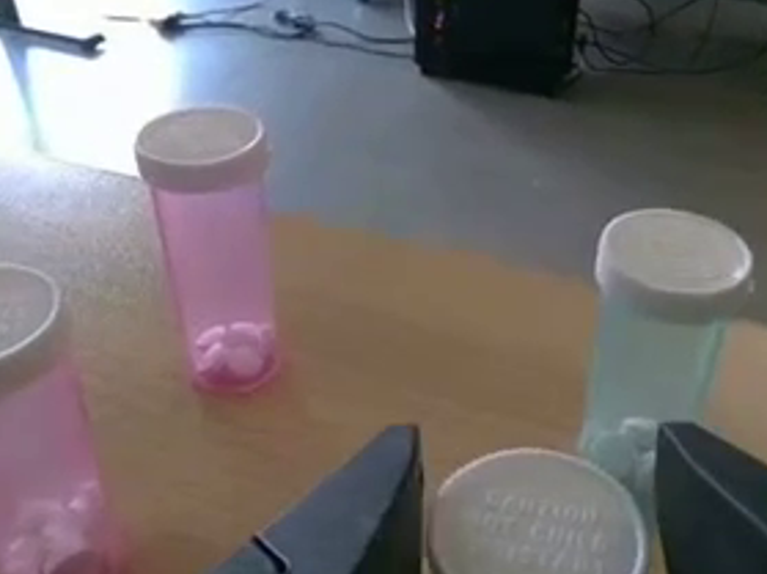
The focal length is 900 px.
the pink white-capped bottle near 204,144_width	0.9 in.
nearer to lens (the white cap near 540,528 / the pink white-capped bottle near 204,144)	The white cap.
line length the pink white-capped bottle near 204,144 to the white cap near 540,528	4.5 in.
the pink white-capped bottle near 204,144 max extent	2.6 in.
